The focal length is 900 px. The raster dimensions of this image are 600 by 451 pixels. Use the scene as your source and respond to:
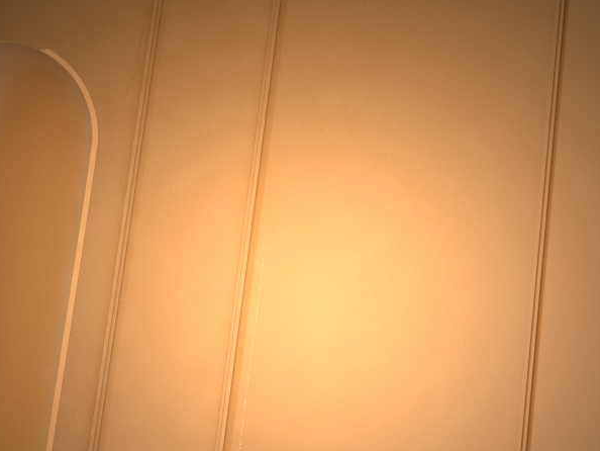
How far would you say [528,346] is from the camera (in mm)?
4219

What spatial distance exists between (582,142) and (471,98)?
65 centimetres

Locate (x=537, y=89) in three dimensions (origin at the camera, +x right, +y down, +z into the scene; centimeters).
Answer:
(119, -67, 456)

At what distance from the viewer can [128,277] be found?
15.9 ft

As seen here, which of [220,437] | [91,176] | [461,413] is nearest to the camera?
[461,413]

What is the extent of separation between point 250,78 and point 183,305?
1323mm

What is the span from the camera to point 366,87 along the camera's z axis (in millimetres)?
4959

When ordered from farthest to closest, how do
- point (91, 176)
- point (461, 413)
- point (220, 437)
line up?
point (91, 176), point (220, 437), point (461, 413)

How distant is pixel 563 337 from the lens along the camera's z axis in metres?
4.16

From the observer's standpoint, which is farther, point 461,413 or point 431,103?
point 431,103

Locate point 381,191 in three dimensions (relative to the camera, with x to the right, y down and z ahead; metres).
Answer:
(0.43, -0.18, 4.79)

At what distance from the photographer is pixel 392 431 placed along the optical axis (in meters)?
4.44

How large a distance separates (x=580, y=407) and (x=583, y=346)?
0.28 metres

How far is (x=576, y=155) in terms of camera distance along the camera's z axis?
14.3 ft

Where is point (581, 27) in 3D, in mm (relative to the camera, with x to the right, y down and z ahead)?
(1384, -965, 4519)

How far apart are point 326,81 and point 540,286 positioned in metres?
1.65

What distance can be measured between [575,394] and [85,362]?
2503mm

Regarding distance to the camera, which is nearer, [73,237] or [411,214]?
[411,214]

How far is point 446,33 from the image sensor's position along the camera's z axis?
4.88m

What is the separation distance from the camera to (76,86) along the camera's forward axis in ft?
16.7

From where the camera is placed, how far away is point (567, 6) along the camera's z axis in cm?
459

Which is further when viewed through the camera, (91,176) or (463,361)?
(91,176)

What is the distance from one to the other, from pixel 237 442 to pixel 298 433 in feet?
1.08
